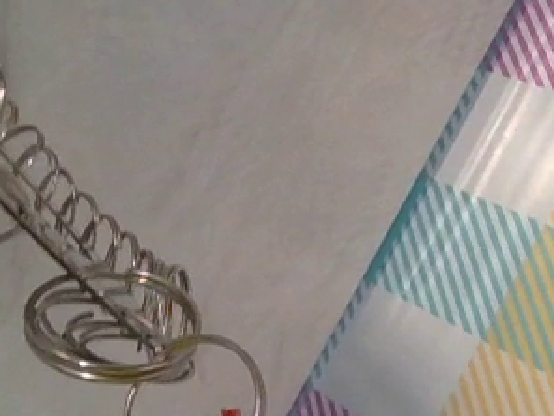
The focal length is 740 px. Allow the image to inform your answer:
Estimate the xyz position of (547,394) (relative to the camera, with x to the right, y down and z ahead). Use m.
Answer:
(0.169, 0.118, 0.473)

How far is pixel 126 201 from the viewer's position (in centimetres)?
30.2

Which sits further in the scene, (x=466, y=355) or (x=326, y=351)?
(x=326, y=351)

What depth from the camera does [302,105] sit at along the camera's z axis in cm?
37.3

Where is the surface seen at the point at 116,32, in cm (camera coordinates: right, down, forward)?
(-5.8, -6.4, 26.7)

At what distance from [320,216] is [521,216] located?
161 millimetres

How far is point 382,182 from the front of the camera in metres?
0.473

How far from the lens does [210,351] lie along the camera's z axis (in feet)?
1.294

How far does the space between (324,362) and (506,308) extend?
0.433ft

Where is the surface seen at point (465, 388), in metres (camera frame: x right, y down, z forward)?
(0.124, 0.120, 0.494)

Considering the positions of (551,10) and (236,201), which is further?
(551,10)

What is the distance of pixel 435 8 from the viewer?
0.441m

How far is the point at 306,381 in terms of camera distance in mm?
542

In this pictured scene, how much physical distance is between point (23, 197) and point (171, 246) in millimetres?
97

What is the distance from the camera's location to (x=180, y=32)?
0.956 feet

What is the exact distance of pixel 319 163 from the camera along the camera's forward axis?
40.7 centimetres

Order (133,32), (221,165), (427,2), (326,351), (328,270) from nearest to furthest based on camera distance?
(133,32), (221,165), (427,2), (328,270), (326,351)

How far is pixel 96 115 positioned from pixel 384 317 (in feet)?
1.039

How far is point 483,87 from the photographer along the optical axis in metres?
0.552

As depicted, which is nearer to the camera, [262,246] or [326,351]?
[262,246]

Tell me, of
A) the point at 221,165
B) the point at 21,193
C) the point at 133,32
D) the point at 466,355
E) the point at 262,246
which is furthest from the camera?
the point at 466,355

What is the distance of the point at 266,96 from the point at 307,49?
1.29 inches

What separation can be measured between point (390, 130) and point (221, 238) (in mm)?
146
